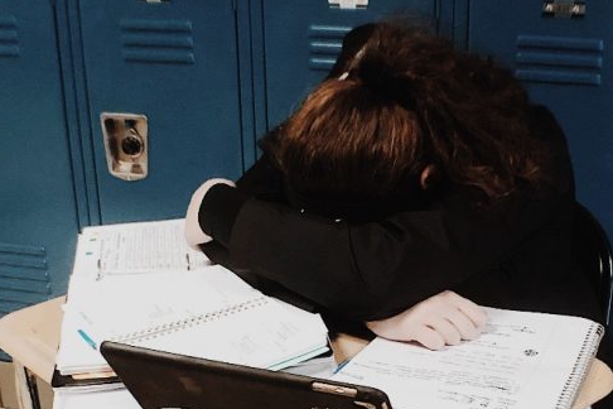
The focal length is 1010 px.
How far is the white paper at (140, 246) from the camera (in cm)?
149.6
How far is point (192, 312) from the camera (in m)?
1.234
